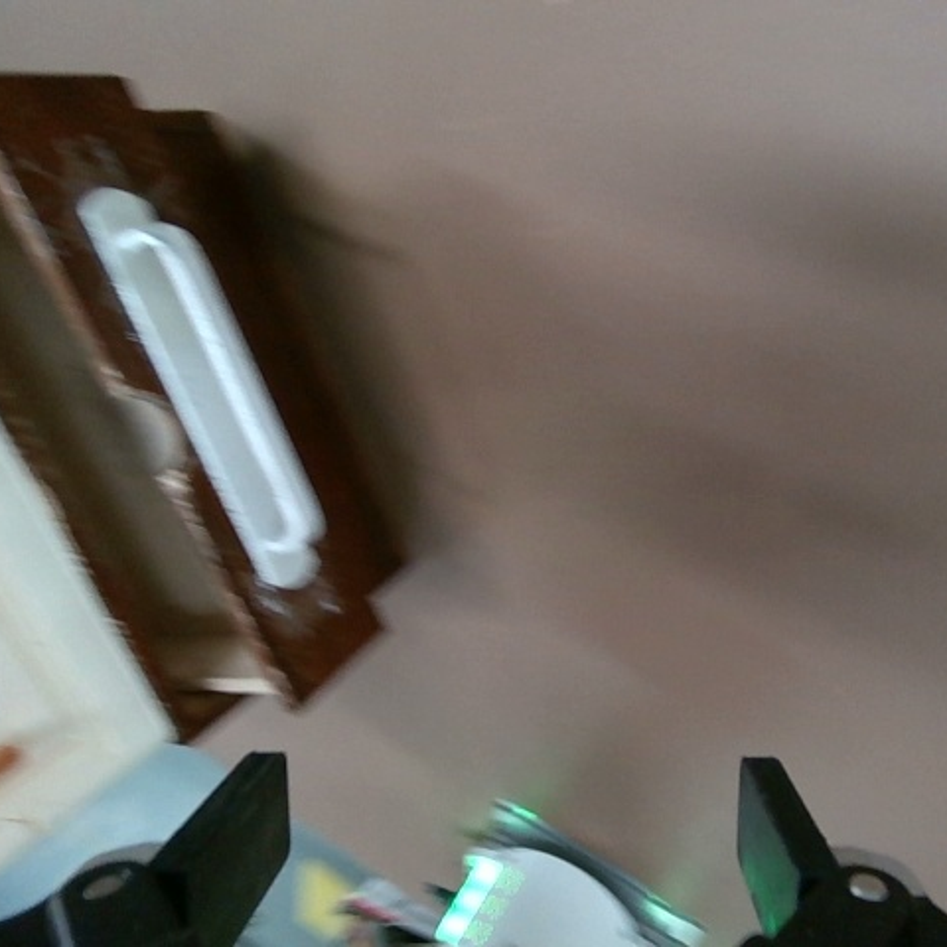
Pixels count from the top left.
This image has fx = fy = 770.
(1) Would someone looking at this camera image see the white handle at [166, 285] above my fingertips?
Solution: yes
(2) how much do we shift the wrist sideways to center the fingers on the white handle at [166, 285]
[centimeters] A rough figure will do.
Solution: left 19
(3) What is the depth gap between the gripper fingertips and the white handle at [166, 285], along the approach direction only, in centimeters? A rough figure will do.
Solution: 24
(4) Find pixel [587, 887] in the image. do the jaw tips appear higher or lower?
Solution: higher
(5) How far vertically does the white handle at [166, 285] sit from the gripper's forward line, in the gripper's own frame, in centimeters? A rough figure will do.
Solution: up 11
